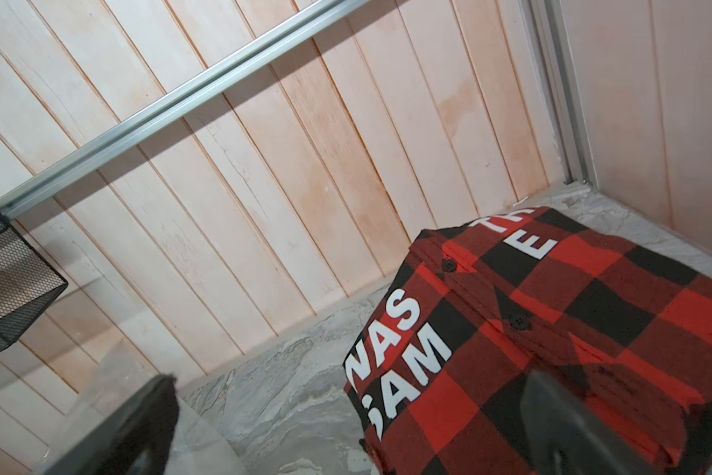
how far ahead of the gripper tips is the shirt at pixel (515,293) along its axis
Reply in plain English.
Projected onto the approach axis, the distance from the fingertips to the shirt at pixel (515,293) comes to 0.160m.

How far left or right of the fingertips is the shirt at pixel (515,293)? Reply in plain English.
For the fingers to line up with the shirt at pixel (515,293), the hand should shift 0.126m right.

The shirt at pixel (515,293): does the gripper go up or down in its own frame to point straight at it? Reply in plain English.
In the end effector's frame, pointing straight at the shirt at pixel (515,293) requires the gripper to move down.

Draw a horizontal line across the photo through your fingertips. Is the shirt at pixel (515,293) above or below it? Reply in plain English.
In the photo, the shirt at pixel (515,293) is above the fingertips.

